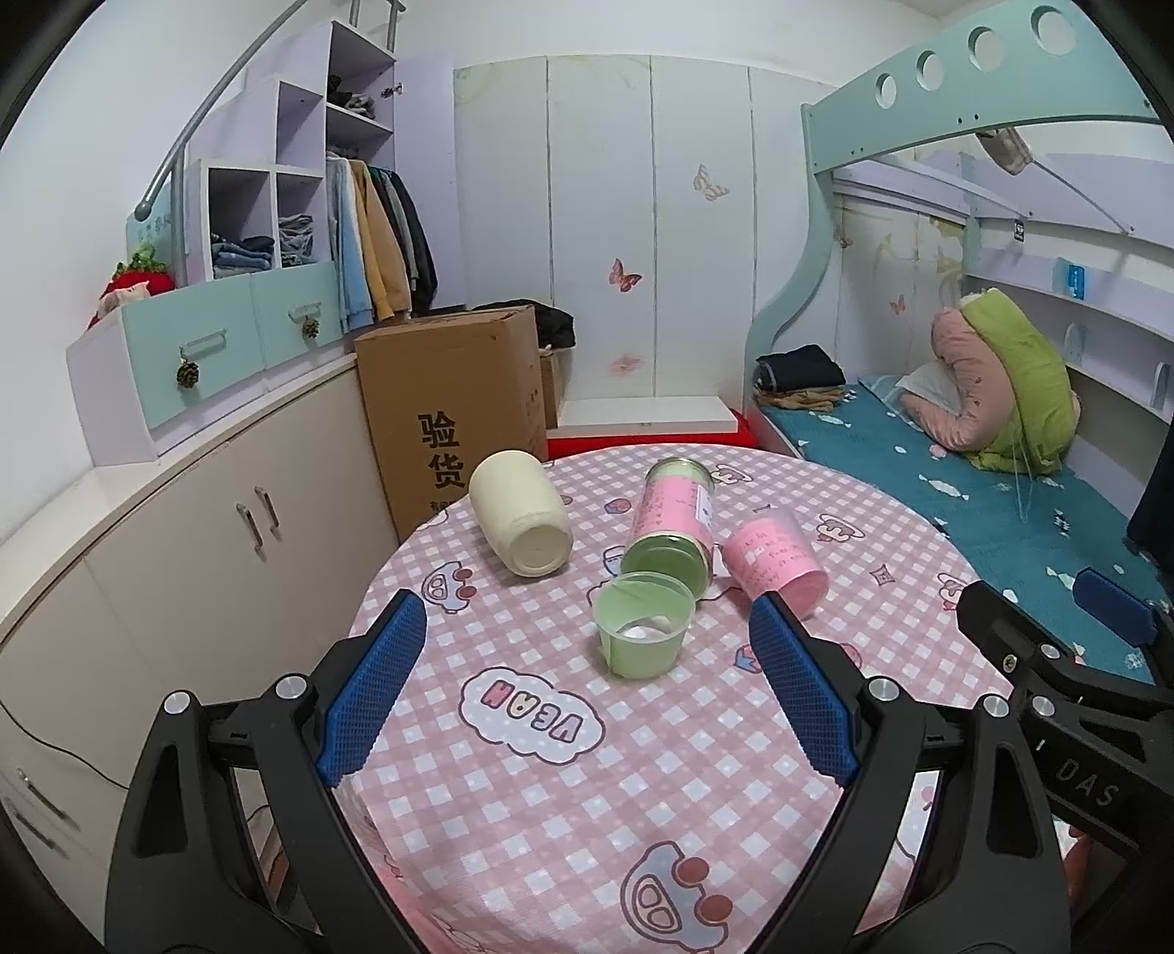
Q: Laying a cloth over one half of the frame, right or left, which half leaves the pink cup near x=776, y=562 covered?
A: Right.
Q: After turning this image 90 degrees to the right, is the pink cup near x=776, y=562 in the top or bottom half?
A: Bottom.
